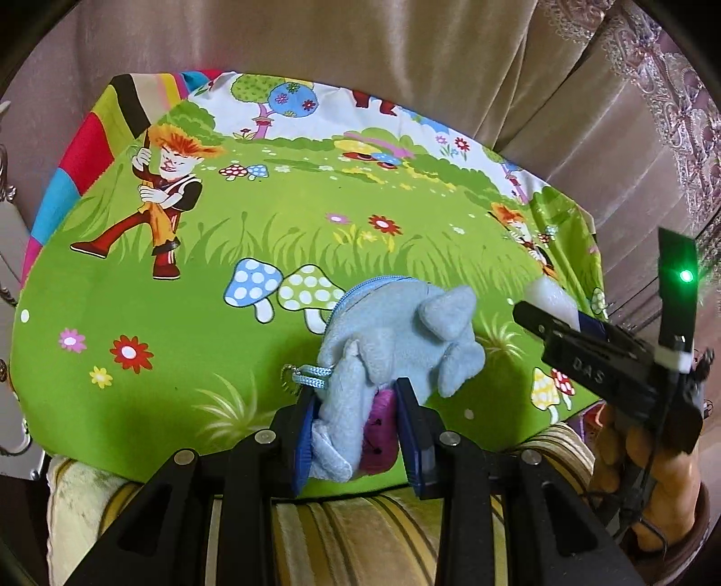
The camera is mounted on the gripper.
How far apart are the green cartoon cloth at (x=293, y=252) and the spot at pixel (x=349, y=437) in real space, point to point (inches)?
=> approximately 7.7 inches
Work out how far the spot at pixel (x=452, y=469) is from the camera's viewpoint. (Unit: inches)
=> approximately 2.6 inches
At which pixel can you see a striped yellow cushion, and how far away, in inches?
=> (x=360, y=532), 4.7 inches
The spot at pixel (x=157, y=408) is how far from the camera (inches)?
=> approximately 5.6 inches
